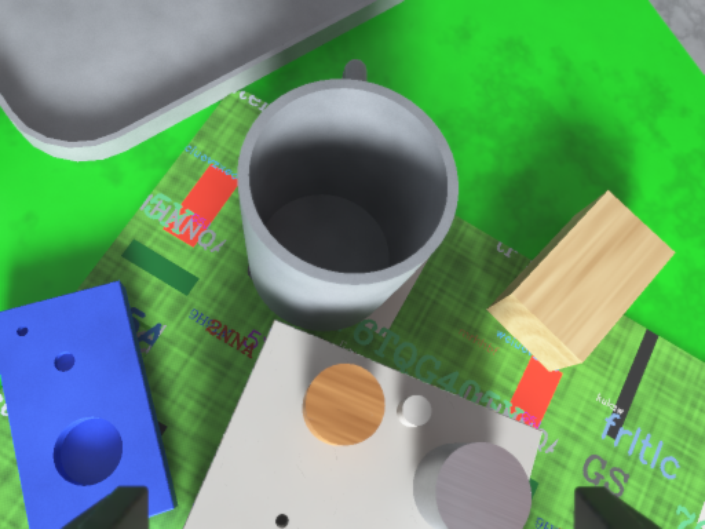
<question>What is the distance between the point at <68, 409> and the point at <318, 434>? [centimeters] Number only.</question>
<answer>13</answer>
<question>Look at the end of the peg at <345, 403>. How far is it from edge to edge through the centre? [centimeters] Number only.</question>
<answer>3</answer>
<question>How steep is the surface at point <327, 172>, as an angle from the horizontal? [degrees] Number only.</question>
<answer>88</answer>
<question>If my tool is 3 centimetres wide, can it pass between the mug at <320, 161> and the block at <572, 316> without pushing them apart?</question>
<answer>yes</answer>
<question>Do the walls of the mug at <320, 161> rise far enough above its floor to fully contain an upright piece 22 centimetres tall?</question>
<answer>no</answer>
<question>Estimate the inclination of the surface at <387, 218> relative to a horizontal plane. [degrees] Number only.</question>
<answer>88</answer>
